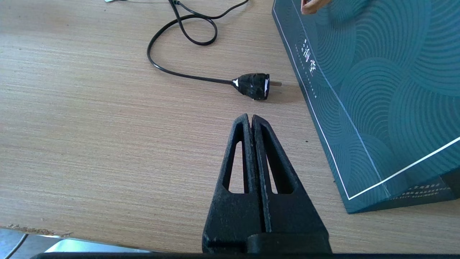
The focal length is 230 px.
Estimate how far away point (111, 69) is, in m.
0.299
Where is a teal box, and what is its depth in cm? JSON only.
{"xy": [372, 49], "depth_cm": 17.0}
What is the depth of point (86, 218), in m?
0.211
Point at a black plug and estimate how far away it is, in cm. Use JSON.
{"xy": [251, 83], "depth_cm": 27.0}
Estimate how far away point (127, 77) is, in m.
0.294
